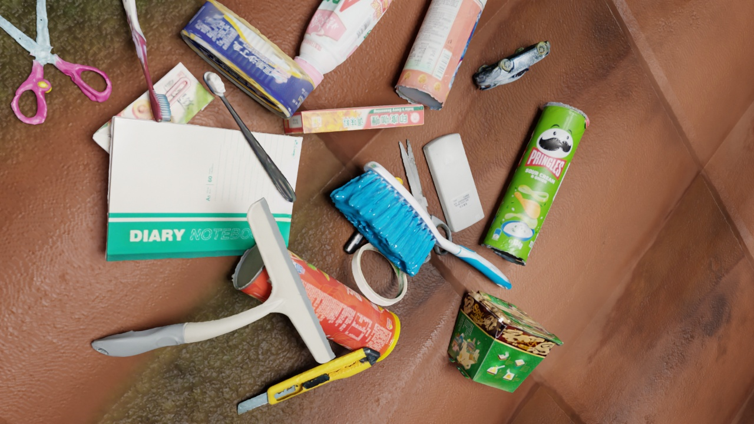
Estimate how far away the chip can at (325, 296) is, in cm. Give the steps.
Edge pixels: (240, 258), (396, 343)
True size parallel to the image plane: about 21.8 cm
Size in the image = sqrt((396 - 240)^2 + (343 - 258)^2) = 178 px
Focal length: about 540 px
Distance = focal length * true size / size in the image = 540 * 21.8 / 178 = 66.1 cm
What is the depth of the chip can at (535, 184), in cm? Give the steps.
Edge pixels: (570, 105), (502, 257)
True size parallel to the image plane: about 24.4 cm
Size in the image = sqrt((570 - 502)^2 + (257 - 105)^2) = 167 px
Distance = focal length * true size / size in the image = 540 * 24.4 / 167 = 78.9 cm
